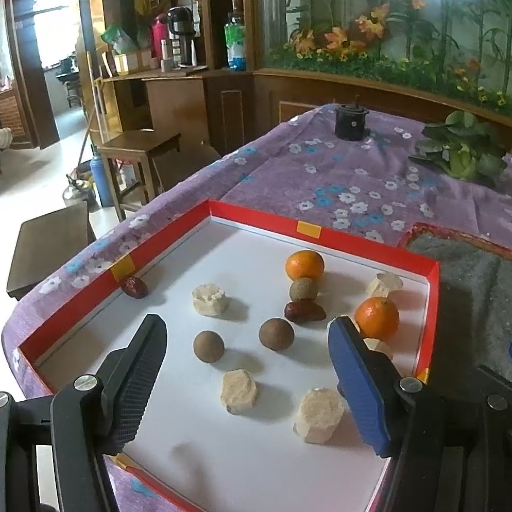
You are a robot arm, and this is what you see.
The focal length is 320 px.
Which direction word would guide someone correctly about where the green plant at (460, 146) is relative to the brown round fruit at (277, 336), right or left?
right

Suppose the green plant exactly fills one box and the brown round fruit at (277, 336) exactly fills another. Which box holds the green plant, the bigger box or the smaller box?
the bigger box

Scanning this photo from top to bottom, which do you reach first, the green plant or the brown round fruit at (277, 336)?
the green plant

If a sorter got both items wrong, which would it have put in the 'small' bin: the brown round fruit at (277, 336) or the green plant?
the green plant

Once the photo is flipped top to bottom, which side of the frame holds the green plant, left or right?
right

With +z pointing forward from the camera, does the green plant have the lesser z coordinate compared with the brown round fruit at (277, 336)?
no

